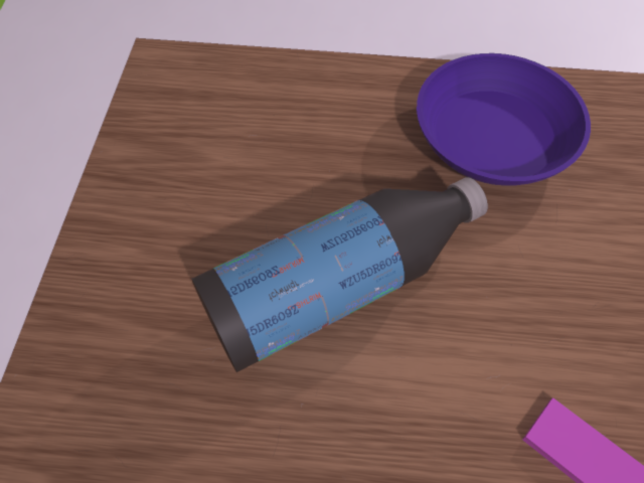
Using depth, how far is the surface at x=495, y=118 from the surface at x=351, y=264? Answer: 8.7 inches
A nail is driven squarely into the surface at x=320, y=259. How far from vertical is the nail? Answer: 12°
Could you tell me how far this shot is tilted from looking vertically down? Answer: 31°
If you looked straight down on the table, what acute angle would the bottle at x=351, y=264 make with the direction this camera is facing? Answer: 61°
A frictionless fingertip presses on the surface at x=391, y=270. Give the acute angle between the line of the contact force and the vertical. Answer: 60°
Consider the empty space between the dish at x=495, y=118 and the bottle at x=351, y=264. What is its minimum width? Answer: 0.5 inches
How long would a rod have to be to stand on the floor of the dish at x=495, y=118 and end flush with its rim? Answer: 1.0 inches
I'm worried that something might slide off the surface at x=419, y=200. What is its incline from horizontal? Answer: 27°
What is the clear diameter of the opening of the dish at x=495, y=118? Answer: 5.0 inches
